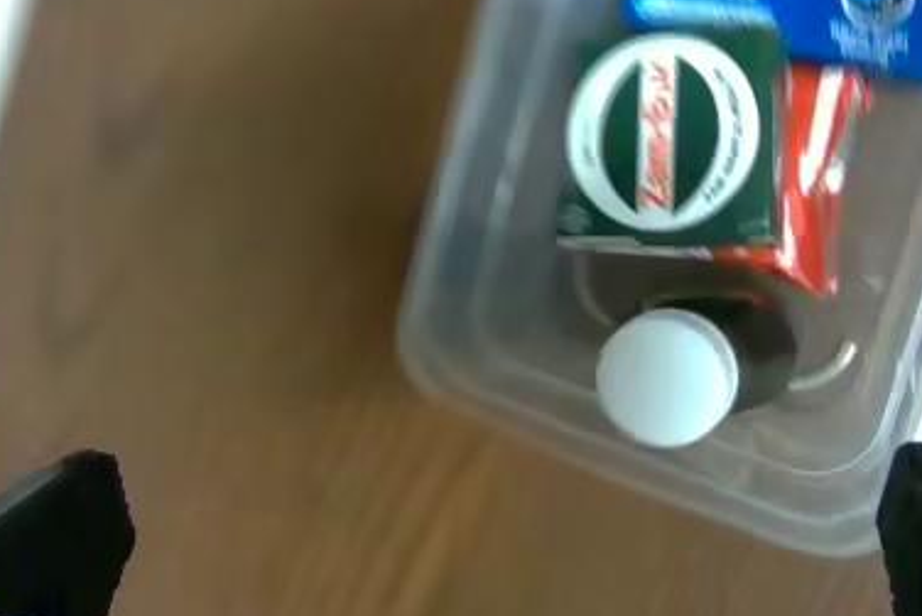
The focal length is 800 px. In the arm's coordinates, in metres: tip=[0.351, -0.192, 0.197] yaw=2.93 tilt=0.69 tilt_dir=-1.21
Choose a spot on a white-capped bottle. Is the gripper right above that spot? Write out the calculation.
White-capped bottle: pixel (668, 376)
Where the gripper would land: (648, 398)
Offset right in the image ≈ 0.005 m
Offset up in the image ≈ 0.005 m
Image right, in the arm's axes = (cos(yaw), sin(yaw)) = (cos(2.93), sin(2.93)) = (-0.978, 0.210)
Image up, in the arm's axes = (-sin(yaw), cos(yaw)) = (-0.210, -0.978)
Move = offset right · image right + offset up · image up = 0.005 · (-0.978, 0.210) + 0.005 · (-0.210, -0.978) = (-0.006, -0.004) m
Target = tip + move = (0.351, -0.192) + (-0.006, -0.004) = (0.345, -0.196) m
Length of the move = √((-0.006)² + (-0.004)²) = 0.007 m
Lined up (within 0.02 m)? 0.007 < 0.02, so yes
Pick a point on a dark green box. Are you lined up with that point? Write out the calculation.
Dark green box: pixel (678, 133)
Where the gripper would land: (648, 398)
Offset right in the image ≈ -0.001 m
Offset up in the image ≈ 0.069 m
Image right, in the arm's axes = (cos(yaw), sin(yaw)) = (cos(2.93), sin(2.93)) = (-0.978, 0.210)
Image up, in the arm's axes = (-sin(yaw), cos(yaw)) = (-0.210, -0.978)
Move = offset right · image right + offset up · image up = -0.001 · (-0.978, 0.210) + 0.069 · (-0.210, -0.978) = (-0.014, -0.068) m
Target = tip + move = (0.351, -0.192) + (-0.014, -0.068) = (0.337, -0.260) m
Length of the move = √((-0.014)² + (-0.068)²) = 0.069 m
Lined up (within 0.02 m)? 0.069 ≥ 0.02, so no
